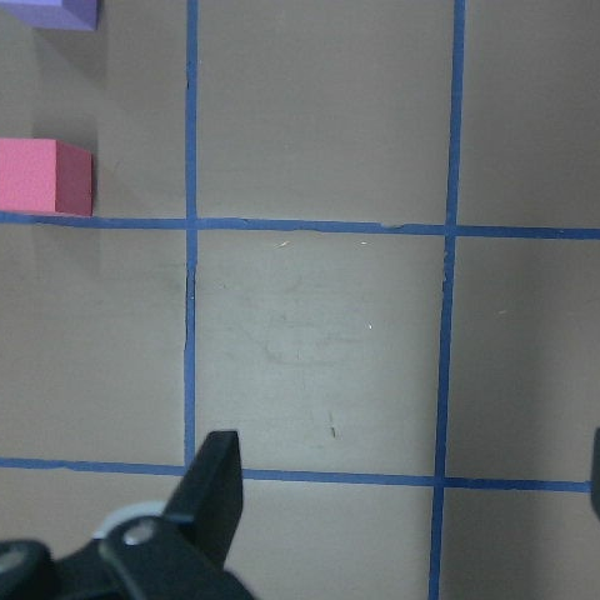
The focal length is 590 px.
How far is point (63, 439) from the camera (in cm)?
56.2
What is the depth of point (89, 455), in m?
0.562
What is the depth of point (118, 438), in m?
0.560
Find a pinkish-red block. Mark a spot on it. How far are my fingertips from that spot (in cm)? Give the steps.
Where the fingertips would meet: at (416, 439), depth ≈ 15.9 cm
Pinkish-red block: at (38, 175), depth ≈ 48.1 cm
Ahead = object depth - fingertip depth = 48.1 - 15.9 = 32.2 cm
Right of the fingertips ≈ -28.9 cm
Down from the fingertips ≈ -14.0 cm
Total distance = √(ahead² + right² + down²) = √(32.2² + (-28.9)² + (-14.0)²) = 45.5 cm
